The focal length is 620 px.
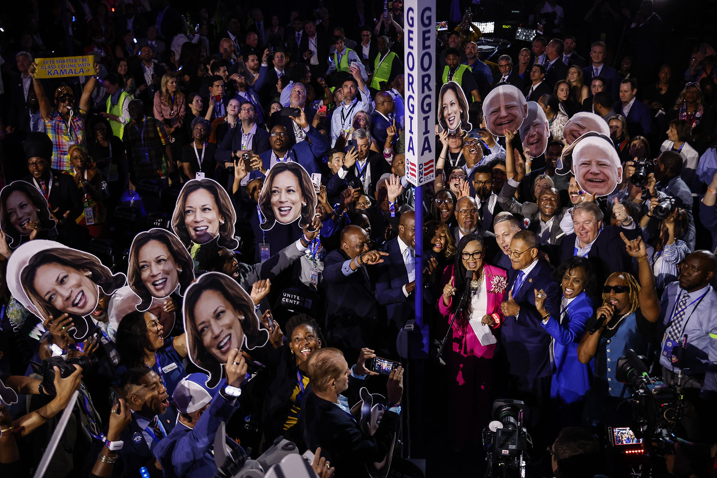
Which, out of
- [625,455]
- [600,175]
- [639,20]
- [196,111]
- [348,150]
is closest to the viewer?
[625,455]

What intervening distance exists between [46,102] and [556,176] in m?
5.93

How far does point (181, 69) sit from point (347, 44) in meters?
3.03

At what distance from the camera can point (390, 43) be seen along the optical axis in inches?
445

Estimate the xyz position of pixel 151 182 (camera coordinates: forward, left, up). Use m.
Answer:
(7.00, 2.34, 0.63)

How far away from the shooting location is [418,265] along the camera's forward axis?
14.4 ft

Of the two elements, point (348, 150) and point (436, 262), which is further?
point (348, 150)

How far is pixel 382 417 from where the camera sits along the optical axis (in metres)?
3.90

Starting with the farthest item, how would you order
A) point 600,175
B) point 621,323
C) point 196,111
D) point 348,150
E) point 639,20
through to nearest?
1. point 639,20
2. point 196,111
3. point 348,150
4. point 600,175
5. point 621,323

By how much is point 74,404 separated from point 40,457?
435 millimetres

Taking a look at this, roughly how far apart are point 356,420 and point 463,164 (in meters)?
3.65

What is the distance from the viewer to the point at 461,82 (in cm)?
879

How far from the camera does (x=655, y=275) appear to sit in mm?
5176

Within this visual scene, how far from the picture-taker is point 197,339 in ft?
14.0

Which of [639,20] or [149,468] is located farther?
[639,20]

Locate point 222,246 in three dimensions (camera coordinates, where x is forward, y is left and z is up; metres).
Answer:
(5.31, 1.17, -0.07)

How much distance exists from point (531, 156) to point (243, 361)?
13.1 ft

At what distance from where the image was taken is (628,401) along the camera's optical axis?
172 inches

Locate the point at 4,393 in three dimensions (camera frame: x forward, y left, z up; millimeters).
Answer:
(3951, 2248, -984)

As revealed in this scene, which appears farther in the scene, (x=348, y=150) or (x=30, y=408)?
(x=348, y=150)

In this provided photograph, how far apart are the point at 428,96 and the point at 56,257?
115 inches

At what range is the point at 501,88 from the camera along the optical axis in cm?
638

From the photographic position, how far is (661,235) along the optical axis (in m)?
5.24
